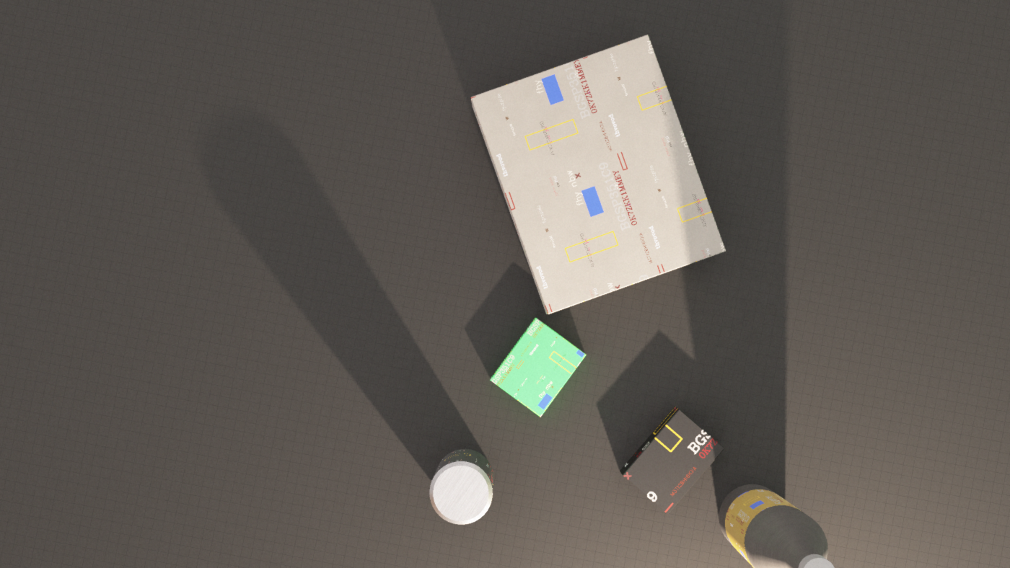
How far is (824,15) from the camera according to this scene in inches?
55.78

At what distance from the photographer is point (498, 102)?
4.436 feet

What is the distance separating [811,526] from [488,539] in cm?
38.1

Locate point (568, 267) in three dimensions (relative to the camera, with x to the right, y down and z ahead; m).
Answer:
(0.070, -0.019, 1.349)

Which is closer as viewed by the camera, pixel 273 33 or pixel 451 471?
pixel 451 471

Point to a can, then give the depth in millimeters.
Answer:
[462, 486], 1285 millimeters

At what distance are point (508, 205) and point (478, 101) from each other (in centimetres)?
12.3

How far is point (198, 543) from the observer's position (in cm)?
140.5

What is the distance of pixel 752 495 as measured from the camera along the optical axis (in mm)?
1338

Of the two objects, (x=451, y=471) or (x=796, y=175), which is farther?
(x=796, y=175)

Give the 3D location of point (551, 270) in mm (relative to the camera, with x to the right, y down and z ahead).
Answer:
(51, -15, 1349)

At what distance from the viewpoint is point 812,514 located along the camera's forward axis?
1.41 m

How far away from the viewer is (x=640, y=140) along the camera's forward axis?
135.1 centimetres

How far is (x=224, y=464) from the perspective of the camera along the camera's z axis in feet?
4.62

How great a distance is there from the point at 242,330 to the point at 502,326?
0.30 metres

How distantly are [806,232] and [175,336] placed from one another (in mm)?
732

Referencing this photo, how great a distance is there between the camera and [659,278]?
1.41 meters

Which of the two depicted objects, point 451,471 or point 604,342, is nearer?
point 451,471
